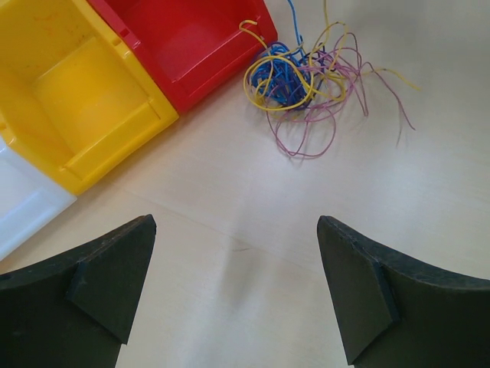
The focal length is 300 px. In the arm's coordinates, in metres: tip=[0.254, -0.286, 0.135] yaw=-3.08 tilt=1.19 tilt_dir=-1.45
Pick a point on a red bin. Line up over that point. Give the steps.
Red bin: at (189, 44)
Where the gripper would land: (262, 246)
Offset right in the picture: about -0.074 m
Offset up in the picture: about 0.219 m
Picture right, in the arm's axes = (cos(yaw), sin(yaw)) = (cos(-3.08), sin(-3.08)) = (-0.998, -0.062)
Picture up, in the arm's axes = (-sin(yaw), cos(yaw)) = (0.062, -0.998)
Move = offset right * picture right + offset up * picture up = -0.074 * (-0.998, -0.062) + 0.219 * (0.062, -0.998) = (0.087, -0.214) m
Target = tip + move = (0.254, -0.286) + (0.087, -0.214) = (0.341, -0.500) m
Distance to move = sqrt(0.087^2 + (-0.214)^2) = 0.231 m
Already lined up (within 0.02 m)? 0.231 >= 0.02, so no
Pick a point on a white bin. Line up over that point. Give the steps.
White bin: at (33, 199)
Where the gripper would land: (262, 246)
Offset right in the picture: about -0.194 m
Offset up in the picture: about 0.039 m
Picture right, in the arm's axes = (cos(yaw), sin(yaw)) = (cos(-3.08), sin(-3.08)) = (-0.998, -0.062)
Picture up, in the arm's axes = (-sin(yaw), cos(yaw)) = (0.062, -0.998)
Move = offset right * picture right + offset up * picture up = -0.194 * (-0.998, -0.062) + 0.039 * (0.062, -0.998) = (0.196, -0.027) m
Target = tip + move = (0.254, -0.286) + (0.196, -0.027) = (0.450, -0.313) m
Distance to move = sqrt(0.196^2 + (-0.027)^2) = 0.198 m
Already lined up (within 0.02 m)? 0.198 >= 0.02, so no
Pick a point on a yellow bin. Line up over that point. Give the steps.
Yellow bin: at (82, 105)
Where the gripper would land: (262, 246)
Offset right in the picture: about -0.192 m
Offset up in the picture: about 0.153 m
Picture right, in the arm's axes = (cos(yaw), sin(yaw)) = (cos(-3.08), sin(-3.08)) = (-0.998, -0.062)
Picture up, in the arm's axes = (-sin(yaw), cos(yaw)) = (0.062, -0.998)
Move = offset right * picture right + offset up * picture up = -0.192 * (-0.998, -0.062) + 0.153 * (0.062, -0.998) = (0.201, -0.141) m
Target = tip + move = (0.254, -0.286) + (0.201, -0.141) = (0.455, -0.427) m
Distance to move = sqrt(0.201^2 + (-0.141)^2) = 0.246 m
Already lined up (within 0.02 m)? 0.246 >= 0.02, so no
